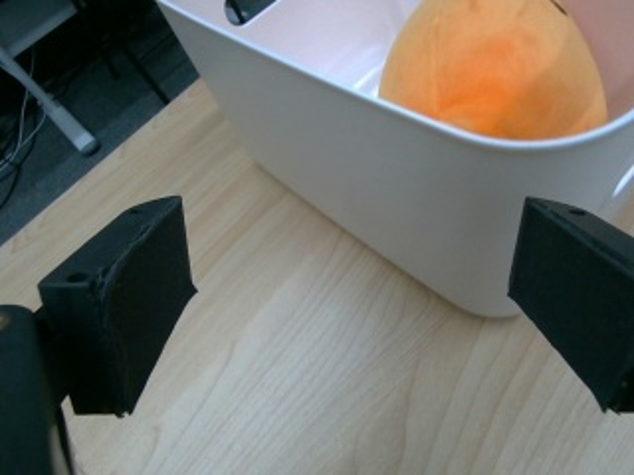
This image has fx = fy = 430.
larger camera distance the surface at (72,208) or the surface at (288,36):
The surface at (72,208)
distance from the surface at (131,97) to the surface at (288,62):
176.5cm
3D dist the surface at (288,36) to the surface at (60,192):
149.9cm
